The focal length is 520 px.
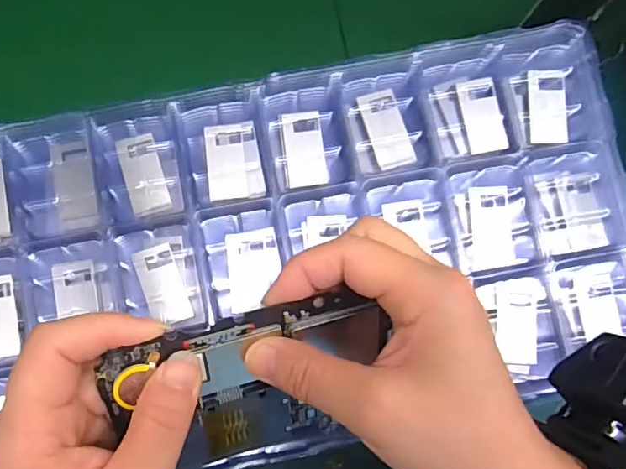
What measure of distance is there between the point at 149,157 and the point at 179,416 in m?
0.167

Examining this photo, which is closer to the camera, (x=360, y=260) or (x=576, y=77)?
(x=360, y=260)

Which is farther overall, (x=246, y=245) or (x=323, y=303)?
(x=246, y=245)

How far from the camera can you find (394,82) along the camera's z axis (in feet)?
1.032

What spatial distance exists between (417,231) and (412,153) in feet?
0.144

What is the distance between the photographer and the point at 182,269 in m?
0.282

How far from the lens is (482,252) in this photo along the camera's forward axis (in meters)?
0.297

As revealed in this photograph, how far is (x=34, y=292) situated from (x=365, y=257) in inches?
7.43

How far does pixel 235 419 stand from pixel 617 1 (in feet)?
1.076

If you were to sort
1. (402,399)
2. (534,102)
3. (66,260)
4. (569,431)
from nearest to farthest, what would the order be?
(402,399)
(569,431)
(66,260)
(534,102)

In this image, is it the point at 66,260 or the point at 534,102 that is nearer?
the point at 66,260

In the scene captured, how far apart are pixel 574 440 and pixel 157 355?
0.167 meters

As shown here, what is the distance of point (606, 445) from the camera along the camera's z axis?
0.198 m

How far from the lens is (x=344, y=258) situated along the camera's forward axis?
0.190 metres

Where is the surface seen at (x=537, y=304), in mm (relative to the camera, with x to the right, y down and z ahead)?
(124, 41, 298)

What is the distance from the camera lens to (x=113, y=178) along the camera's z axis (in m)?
0.285

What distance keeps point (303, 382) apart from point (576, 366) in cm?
11.4

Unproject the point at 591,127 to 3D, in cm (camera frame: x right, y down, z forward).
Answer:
(15.6, -5.8, 31.7)

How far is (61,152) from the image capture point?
0.949 ft

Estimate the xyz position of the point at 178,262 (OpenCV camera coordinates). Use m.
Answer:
(-0.076, 0.016, 0.283)

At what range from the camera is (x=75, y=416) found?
0.169 m

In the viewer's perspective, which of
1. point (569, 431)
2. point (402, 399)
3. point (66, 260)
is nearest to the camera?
point (402, 399)

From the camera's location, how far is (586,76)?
1.056 ft
